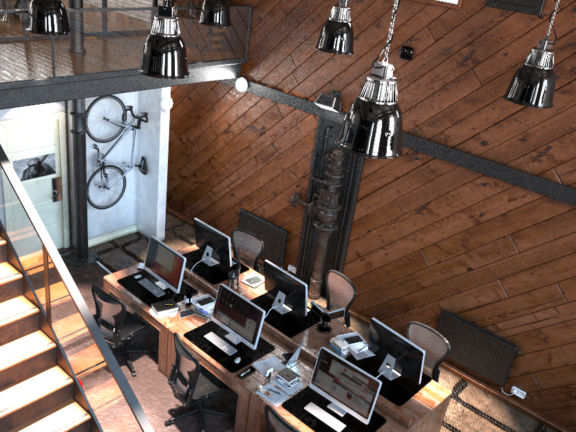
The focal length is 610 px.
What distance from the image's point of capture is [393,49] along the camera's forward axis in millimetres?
7552

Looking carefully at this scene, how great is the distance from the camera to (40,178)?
29.3ft

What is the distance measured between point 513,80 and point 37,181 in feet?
21.8

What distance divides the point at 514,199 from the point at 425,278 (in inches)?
64.9

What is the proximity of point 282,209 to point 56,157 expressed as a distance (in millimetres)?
3489

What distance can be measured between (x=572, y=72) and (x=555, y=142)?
733 millimetres

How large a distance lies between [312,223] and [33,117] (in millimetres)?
4261

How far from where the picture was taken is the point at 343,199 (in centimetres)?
875

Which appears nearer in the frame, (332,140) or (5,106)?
(5,106)

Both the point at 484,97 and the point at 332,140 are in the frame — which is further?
the point at 332,140

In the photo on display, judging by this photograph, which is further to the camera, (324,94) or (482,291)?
(324,94)

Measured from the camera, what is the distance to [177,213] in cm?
1117

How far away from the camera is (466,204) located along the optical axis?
745 cm

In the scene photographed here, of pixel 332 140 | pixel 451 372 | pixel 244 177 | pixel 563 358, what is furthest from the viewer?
pixel 244 177

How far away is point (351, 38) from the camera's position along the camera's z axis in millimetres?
6788

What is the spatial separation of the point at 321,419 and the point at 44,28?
481 centimetres

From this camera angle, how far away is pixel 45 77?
267 inches

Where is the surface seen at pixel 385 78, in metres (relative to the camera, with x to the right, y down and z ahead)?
(0.61, -0.87, 3.88)

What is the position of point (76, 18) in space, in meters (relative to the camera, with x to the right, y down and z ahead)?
(-2.38, -2.23, 6.81)

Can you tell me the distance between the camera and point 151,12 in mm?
7550

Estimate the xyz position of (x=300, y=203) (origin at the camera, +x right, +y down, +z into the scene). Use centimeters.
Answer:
(18, -18, 906)

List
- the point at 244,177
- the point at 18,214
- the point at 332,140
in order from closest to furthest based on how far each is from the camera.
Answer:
1. the point at 18,214
2. the point at 332,140
3. the point at 244,177

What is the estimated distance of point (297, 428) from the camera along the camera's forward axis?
231 inches
